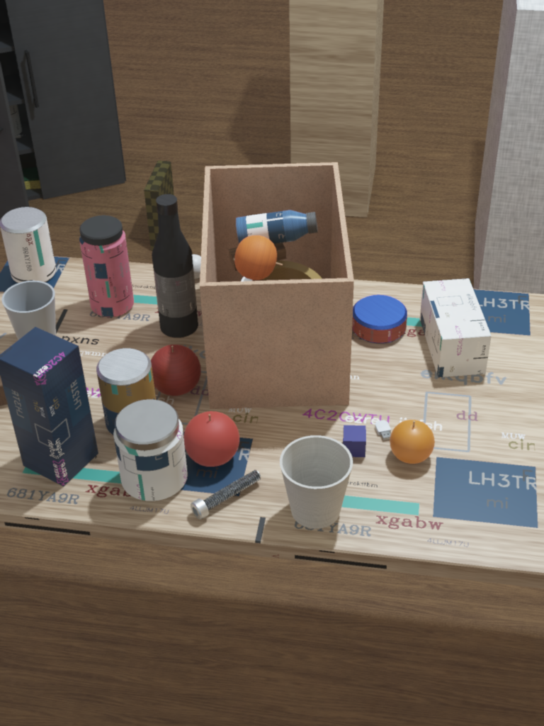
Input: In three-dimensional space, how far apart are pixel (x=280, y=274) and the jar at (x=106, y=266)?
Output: roughly 0.27 m
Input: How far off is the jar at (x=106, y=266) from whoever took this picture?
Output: roughly 1.60 m
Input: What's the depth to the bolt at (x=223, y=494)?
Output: roughly 1.37 m
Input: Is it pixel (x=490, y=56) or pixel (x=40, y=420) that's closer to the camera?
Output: pixel (x=40, y=420)
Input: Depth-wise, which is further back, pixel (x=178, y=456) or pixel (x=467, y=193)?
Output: pixel (x=467, y=193)
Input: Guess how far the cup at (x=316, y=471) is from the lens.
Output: roughly 1.37 m
